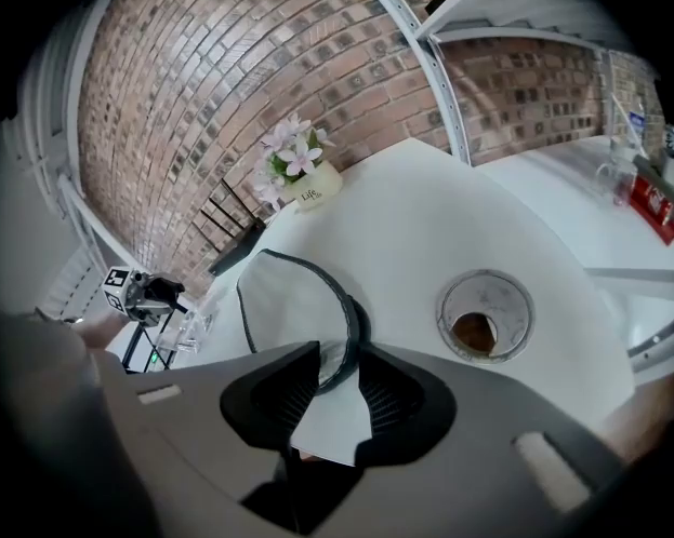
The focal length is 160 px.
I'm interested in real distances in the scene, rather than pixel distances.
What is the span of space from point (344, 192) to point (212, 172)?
568 mm

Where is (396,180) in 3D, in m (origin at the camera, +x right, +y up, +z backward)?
(0.106, 0.155, -0.257)

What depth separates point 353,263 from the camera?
192mm

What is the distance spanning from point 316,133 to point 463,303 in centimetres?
37.0

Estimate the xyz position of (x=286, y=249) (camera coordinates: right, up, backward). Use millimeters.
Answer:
(-105, 41, -326)

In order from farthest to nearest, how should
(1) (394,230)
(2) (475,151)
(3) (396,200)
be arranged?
(2) (475,151) > (3) (396,200) > (1) (394,230)

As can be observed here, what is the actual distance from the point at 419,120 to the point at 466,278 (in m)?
0.501

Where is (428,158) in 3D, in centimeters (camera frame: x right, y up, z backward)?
(17.7, 21.0, -24.9)

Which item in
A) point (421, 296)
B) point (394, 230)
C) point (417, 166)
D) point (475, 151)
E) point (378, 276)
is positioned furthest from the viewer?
point (475, 151)

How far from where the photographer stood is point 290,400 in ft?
0.245

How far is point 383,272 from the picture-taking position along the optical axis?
159mm

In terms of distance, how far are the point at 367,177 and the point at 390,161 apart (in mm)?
73

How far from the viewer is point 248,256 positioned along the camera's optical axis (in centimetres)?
45.1

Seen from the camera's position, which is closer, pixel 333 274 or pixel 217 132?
pixel 333 274

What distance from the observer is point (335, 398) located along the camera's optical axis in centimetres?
10.8

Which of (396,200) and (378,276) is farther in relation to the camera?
(396,200)

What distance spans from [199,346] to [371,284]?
0.409 meters

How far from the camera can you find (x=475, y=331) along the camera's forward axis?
8.6cm

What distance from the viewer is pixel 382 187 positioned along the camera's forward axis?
0.887 feet

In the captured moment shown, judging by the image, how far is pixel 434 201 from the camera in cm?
17.8

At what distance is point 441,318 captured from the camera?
0.104m

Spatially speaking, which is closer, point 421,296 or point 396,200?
point 421,296

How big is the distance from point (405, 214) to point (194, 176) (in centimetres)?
82.0
